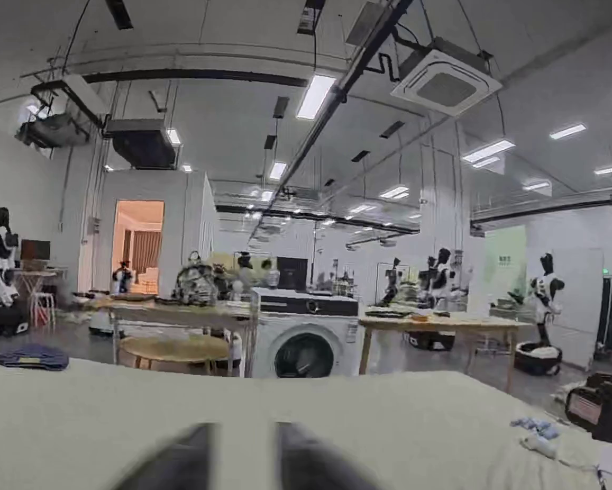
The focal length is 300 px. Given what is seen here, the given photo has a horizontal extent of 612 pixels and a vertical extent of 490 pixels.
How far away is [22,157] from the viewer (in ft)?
11.82

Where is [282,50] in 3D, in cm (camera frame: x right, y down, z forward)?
(-25.3, -378.1, 515.2)

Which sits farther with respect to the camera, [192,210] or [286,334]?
[192,210]

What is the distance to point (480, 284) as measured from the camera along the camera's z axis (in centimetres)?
225.3

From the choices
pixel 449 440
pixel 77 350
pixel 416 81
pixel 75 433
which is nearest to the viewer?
pixel 75 433

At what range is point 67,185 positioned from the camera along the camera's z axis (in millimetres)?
4821

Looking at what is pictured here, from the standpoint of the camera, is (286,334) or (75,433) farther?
(286,334)

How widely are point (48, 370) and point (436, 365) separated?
159.26 inches

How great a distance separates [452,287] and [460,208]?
3.34m

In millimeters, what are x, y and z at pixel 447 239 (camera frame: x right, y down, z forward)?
(3383, -209, 6811)

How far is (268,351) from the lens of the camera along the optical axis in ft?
5.14

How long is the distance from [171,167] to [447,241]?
6.59 meters

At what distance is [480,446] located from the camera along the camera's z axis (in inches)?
24.34

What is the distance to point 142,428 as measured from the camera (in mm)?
543

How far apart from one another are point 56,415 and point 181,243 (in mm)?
5981

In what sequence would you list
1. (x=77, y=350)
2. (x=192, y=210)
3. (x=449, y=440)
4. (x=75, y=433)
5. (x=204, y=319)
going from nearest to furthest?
(x=75, y=433) → (x=449, y=440) → (x=204, y=319) → (x=77, y=350) → (x=192, y=210)

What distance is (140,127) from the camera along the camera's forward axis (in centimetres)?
461.1

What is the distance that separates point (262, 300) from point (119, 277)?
2537mm

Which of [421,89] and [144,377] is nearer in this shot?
[144,377]

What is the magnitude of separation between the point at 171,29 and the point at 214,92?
2.40 meters

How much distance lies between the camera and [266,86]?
257.79 inches

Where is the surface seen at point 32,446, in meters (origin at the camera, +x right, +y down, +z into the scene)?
(-0.533, 0.392, 0.325)

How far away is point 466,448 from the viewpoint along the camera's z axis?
0.61 metres
